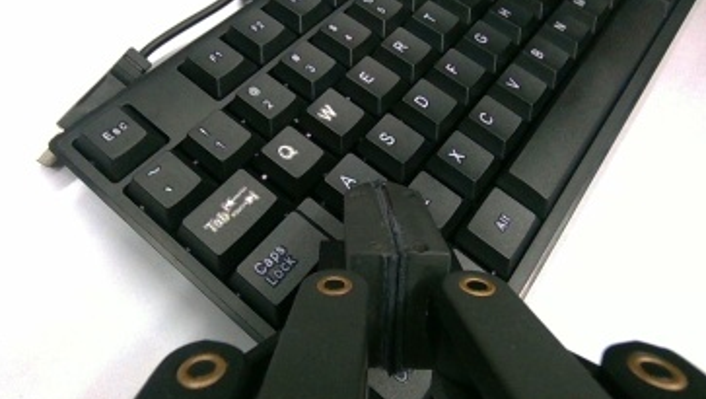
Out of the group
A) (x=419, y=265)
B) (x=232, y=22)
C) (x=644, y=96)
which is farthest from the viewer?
(x=644, y=96)

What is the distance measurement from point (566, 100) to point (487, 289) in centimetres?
10.2

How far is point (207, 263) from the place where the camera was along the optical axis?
0.348ft

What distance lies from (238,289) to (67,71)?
0.11m

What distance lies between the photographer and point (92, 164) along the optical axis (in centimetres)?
11.5

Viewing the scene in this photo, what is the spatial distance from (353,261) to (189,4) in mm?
151

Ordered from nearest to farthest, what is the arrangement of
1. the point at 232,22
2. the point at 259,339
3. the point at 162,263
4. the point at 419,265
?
the point at 419,265
the point at 259,339
the point at 162,263
the point at 232,22

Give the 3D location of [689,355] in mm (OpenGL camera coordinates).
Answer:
(98, -46, -126)

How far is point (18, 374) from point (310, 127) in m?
0.10

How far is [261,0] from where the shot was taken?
147mm

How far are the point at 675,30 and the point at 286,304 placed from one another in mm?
187

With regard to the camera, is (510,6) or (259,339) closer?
(259,339)

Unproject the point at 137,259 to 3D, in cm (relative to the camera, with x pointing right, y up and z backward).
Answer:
(-6.3, -1.8, -12.2)

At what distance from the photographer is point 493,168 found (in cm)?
12.8

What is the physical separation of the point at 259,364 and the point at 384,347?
26mm

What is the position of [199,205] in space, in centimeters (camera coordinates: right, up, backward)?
(-4.2, -0.2, -11.3)

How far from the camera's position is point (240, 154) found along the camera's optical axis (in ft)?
0.39

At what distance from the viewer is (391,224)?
0.08 meters

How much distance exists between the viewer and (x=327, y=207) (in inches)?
4.63

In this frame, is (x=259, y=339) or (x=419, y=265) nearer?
(x=419, y=265)

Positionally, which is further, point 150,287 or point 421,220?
point 150,287

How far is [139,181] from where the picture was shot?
0.361ft

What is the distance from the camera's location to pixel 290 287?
10.3cm
